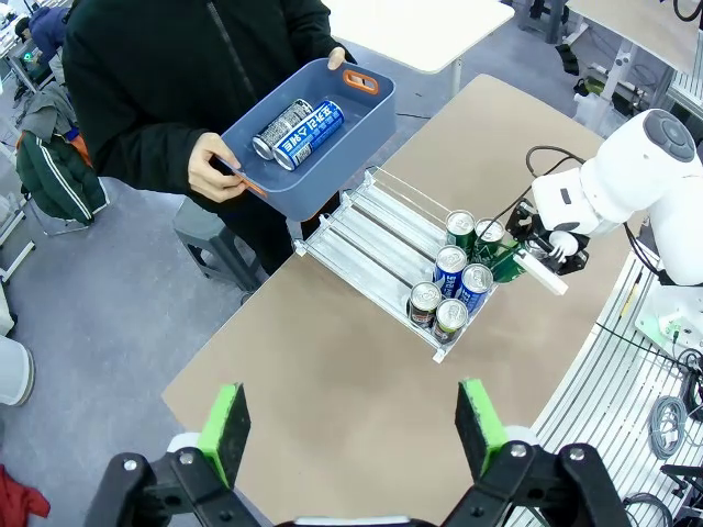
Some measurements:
Camera distance of the spot at (553, 376)?
A) 67.3cm
B) 37.1cm
C) 122.2cm
Answer:
A) 67.3cm
Say whether the spot at (446, 77) sits closer to the lens than the spot at (380, 400) does.
A) Yes
B) No
Answer:
B) No
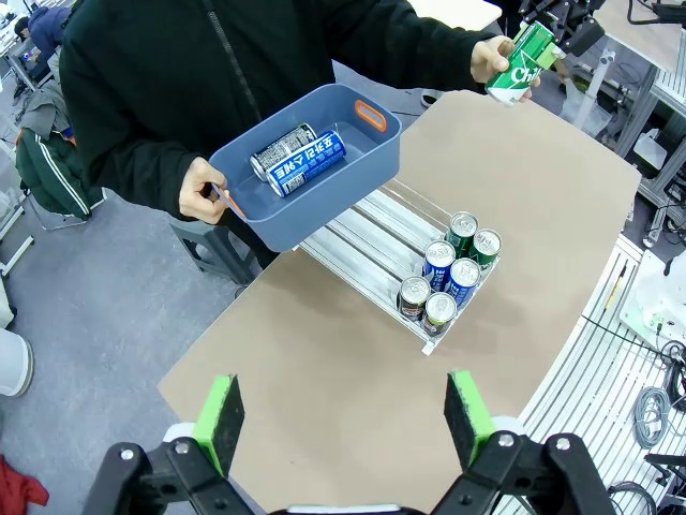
Camera distance of the spot at (450, 197)?
A) 85.0cm
B) 146.3cm
Answer:
A) 85.0cm
Say whether the spot at (182, 196) sits closer to the lens than the spot at (661, 174) does.
A) Yes
B) No
Answer:
A) Yes
